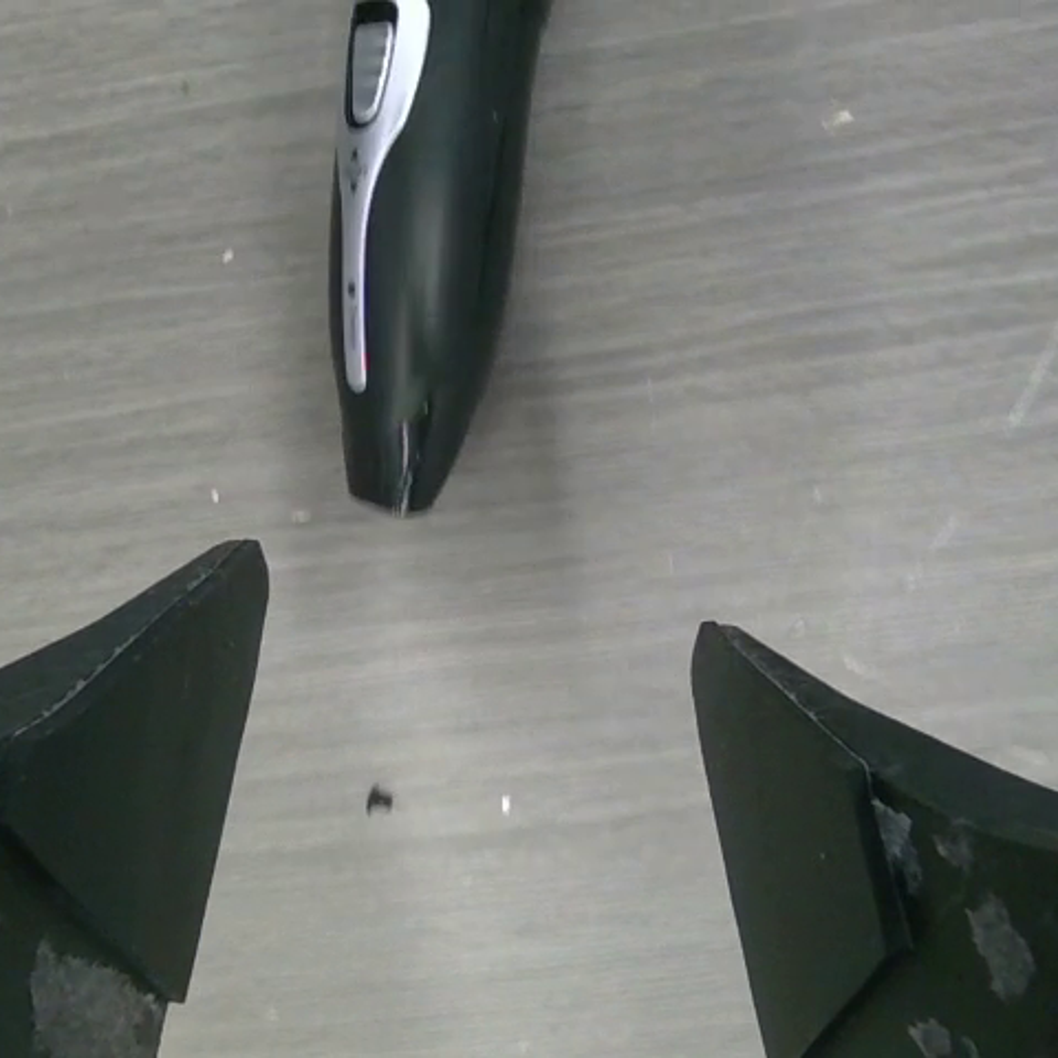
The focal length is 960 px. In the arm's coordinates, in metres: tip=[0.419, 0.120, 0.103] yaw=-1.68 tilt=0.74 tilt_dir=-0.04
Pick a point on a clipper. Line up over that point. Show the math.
Clipper: pixel (428, 243)
Going straight down, the gripper lands at: (495, 550)
Offset right in the picture ≈ -0.012 m
Offset up in the picture ≈ 0.067 m
Picture right, in the arm's axes = (cos(yaw), sin(yaw)) = (cos(-1.68), sin(-1.68)) = (-0.109, -0.994)
Picture up, in the arm's axes = (-sin(yaw), cos(yaw)) = (0.994, -0.109)
Move = offset right * picture right + offset up * picture up = -0.012 * (-0.109, -0.994) + 0.067 * (0.994, -0.109) = (0.068, 0.005) m
Goal = tip + move = (0.419, 0.120) + (0.068, 0.005) = (0.487, 0.125) m
Length of the move = sqrt(0.068^2 + 0.005^2) = 0.068 m
Lined up already (within 0.02 m)? 0.068 >= 0.02, so no
